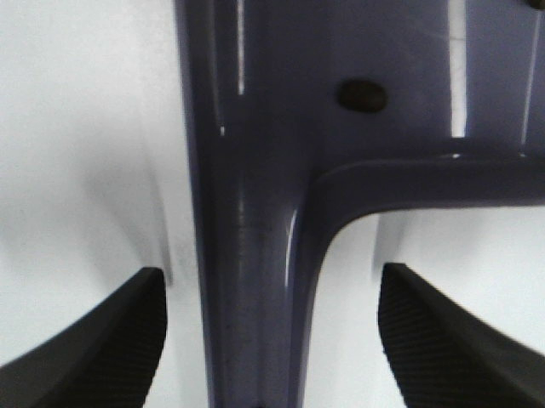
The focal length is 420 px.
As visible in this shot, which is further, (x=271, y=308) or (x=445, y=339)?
(x=271, y=308)

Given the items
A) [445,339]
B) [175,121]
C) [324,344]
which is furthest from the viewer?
[324,344]

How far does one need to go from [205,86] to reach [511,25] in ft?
0.258

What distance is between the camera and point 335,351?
15.0cm

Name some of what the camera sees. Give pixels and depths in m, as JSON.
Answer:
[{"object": "dustpan handle", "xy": [256, 280], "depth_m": 0.134}]

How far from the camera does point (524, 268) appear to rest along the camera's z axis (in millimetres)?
141

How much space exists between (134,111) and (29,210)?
0.139 feet

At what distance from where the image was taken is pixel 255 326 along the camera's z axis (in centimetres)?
14.1

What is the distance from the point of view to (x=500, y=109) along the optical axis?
0.116m

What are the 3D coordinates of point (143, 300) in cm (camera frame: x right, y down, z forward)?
(-3.0, 2.7, 9.9)

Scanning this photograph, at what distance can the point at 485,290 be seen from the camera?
0.474ft

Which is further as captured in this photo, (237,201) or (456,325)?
(237,201)

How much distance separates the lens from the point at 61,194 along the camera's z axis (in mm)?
118

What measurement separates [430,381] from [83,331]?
0.236ft

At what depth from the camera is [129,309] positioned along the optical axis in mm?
92

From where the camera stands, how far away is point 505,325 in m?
0.154

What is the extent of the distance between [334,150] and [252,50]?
0.035 m

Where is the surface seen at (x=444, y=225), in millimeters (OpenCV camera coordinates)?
(54, 12, 131)
